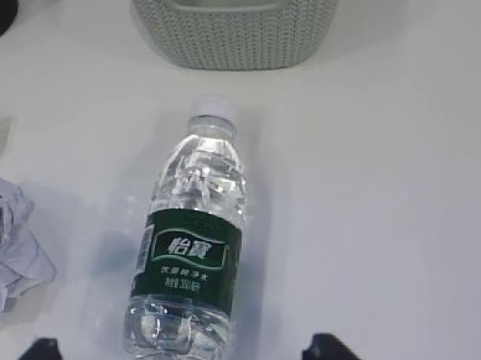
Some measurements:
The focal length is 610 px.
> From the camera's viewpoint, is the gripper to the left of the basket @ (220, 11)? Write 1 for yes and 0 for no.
1
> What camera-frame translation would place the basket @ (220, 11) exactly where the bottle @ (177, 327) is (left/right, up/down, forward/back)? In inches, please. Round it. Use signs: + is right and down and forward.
[-1, 8, -2]
